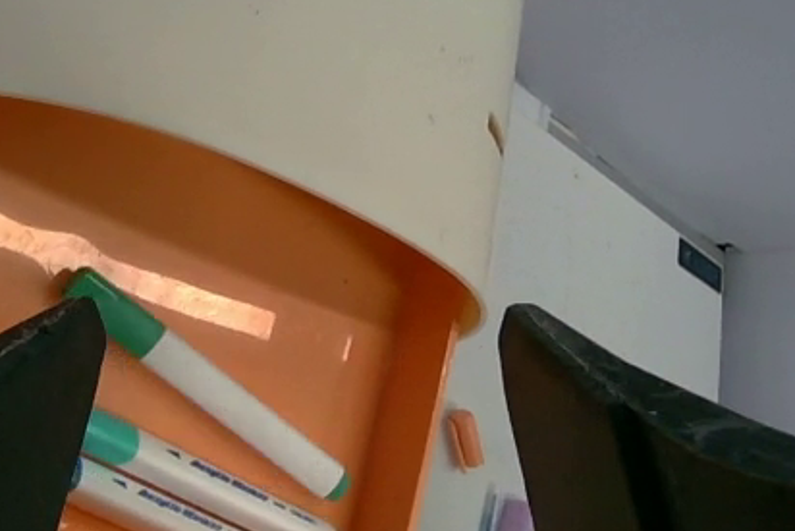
1. Where's the teal cap located at [132, 327] relative to the claw, left or right?
left
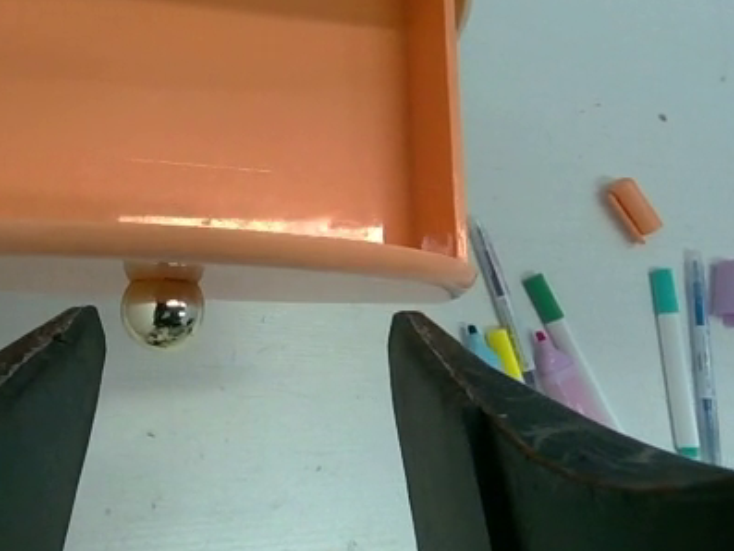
2. Where's the teal cap located at [662, 283] relative to the claw, left or right?
right
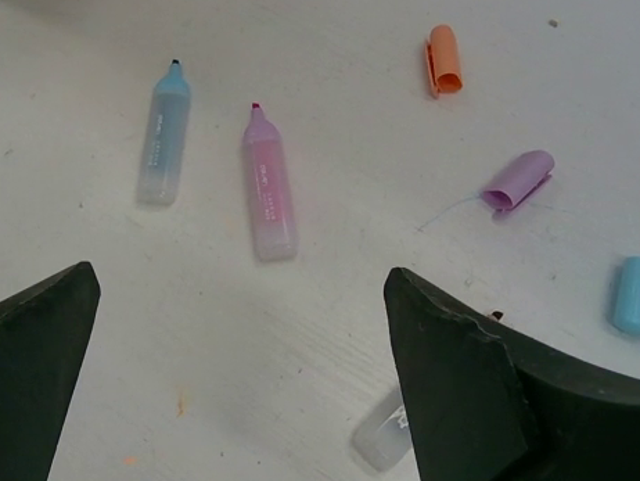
3. Where's the purple cap located at [528, 171] relative to the claw, left or right?
right
